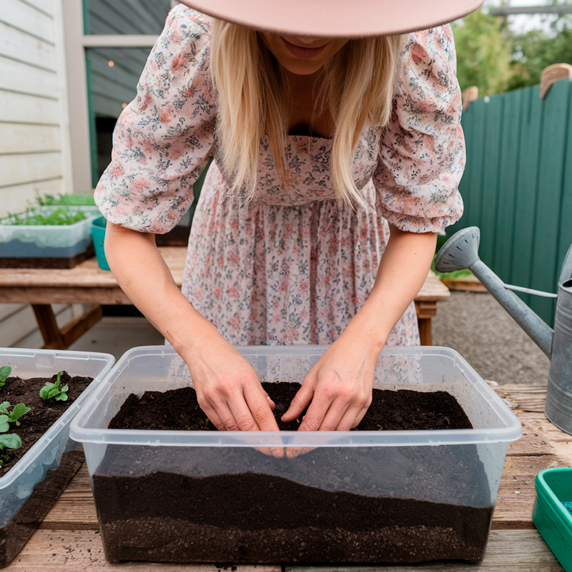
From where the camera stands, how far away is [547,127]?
3387 mm

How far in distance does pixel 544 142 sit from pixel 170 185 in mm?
3275

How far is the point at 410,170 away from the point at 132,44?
122 inches

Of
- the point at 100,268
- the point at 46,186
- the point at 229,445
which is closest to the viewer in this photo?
the point at 229,445

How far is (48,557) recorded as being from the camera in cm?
66

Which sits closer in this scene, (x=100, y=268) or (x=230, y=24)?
(x=230, y=24)

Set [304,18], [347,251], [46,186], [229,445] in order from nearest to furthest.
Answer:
[304,18], [229,445], [347,251], [46,186]

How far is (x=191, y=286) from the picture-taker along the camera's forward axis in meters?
1.33

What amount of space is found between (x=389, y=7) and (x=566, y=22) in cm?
1554

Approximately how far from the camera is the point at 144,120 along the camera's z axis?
85cm

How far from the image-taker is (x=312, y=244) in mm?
1255

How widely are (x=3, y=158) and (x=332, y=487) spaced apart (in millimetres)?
2606

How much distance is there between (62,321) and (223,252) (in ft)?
8.71

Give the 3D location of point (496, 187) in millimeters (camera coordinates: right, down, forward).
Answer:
(1810, -847, 4418)

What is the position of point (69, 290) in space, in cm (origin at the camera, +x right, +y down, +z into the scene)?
(-88, 2, 209)

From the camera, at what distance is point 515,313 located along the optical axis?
1.08m

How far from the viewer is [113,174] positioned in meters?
0.90

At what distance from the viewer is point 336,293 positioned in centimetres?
128

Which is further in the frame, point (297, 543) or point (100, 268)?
point (100, 268)

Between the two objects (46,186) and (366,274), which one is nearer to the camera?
(366,274)

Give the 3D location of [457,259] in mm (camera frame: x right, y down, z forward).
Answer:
(354, -55, 1064)

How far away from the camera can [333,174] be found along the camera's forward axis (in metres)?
0.89

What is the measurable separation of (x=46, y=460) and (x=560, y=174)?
333cm
